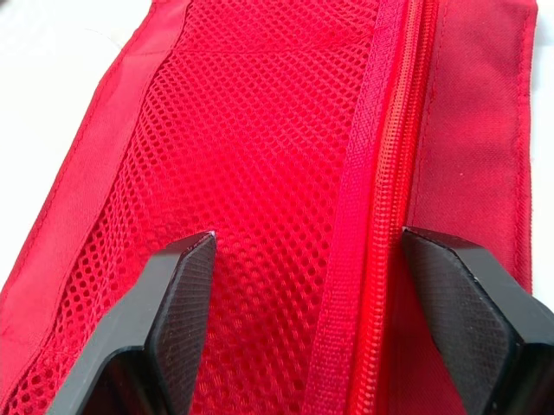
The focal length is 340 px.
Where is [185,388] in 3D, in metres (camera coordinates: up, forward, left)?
(-0.037, 0.070, 0.019)

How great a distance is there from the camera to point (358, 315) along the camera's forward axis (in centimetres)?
8.2

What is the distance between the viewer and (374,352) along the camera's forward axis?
76 mm

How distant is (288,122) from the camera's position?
12.4 centimetres

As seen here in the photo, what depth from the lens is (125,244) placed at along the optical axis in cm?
12.1

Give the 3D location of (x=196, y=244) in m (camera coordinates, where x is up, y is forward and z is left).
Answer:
(-0.010, 0.090, 0.021)

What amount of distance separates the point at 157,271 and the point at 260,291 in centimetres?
3.6

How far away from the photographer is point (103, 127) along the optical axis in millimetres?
158

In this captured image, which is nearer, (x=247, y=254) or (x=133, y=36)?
(x=247, y=254)

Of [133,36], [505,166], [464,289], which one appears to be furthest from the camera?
[133,36]

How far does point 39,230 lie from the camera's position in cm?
14.4

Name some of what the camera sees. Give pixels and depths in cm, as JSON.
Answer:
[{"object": "zip", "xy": [381, 200], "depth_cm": 9.4}]

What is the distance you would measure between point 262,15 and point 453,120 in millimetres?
98

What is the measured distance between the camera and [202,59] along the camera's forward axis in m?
0.156

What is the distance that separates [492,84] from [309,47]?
2.74 inches

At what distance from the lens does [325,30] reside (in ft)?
0.458

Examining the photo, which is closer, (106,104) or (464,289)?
(464,289)

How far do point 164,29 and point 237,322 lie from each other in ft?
0.507
